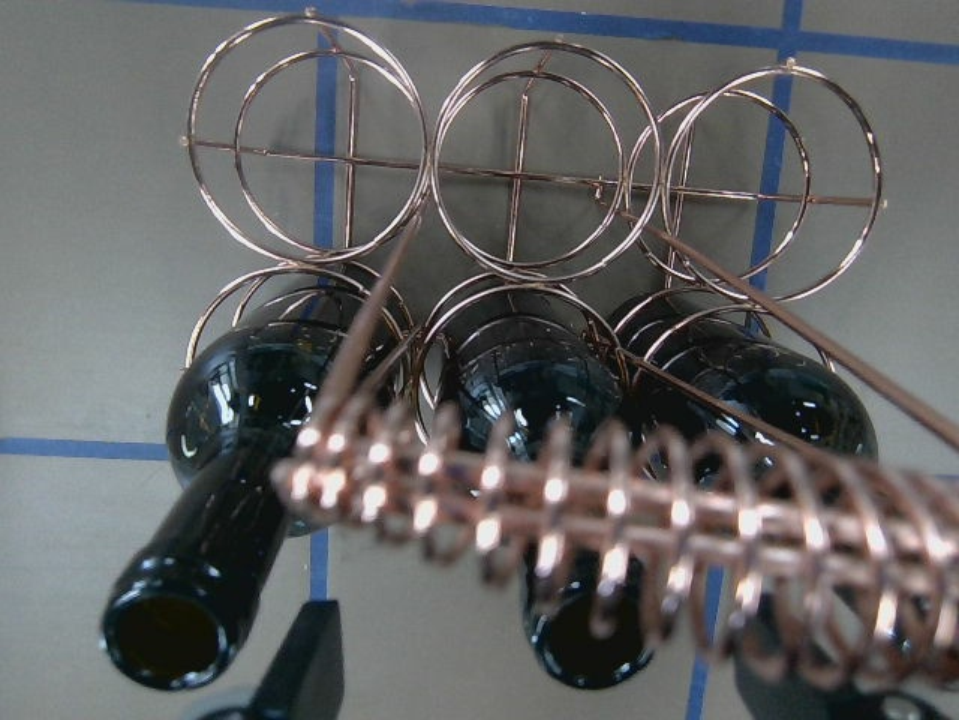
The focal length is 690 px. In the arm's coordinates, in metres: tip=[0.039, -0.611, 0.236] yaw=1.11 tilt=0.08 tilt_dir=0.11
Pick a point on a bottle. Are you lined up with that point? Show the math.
Bottle: at (182, 608)
Where the gripper would land: (535, 616)
Offset right in the picture ≈ -0.070 m
Offset up in the picture ≈ 0.019 m
Picture right, in the arm's axes = (cos(yaw), sin(yaw)) = (cos(1.11), sin(1.11)) = (0.445, 0.896)
Picture up, in the arm's axes = (-sin(yaw), cos(yaw)) = (-0.896, 0.445)
Move = offset right × picture right + offset up × picture up = -0.070 × (0.445, 0.896) + 0.019 × (-0.896, 0.445) = (-0.048, -0.054) m
Target = tip + move = (0.039, -0.611) + (-0.048, -0.054) = (-0.009, -0.665) m
Distance to move = √((-0.048)² + (-0.054)²) = 0.072 m
Lined up (within 0.02 m)? 0.072 ≥ 0.02, so no
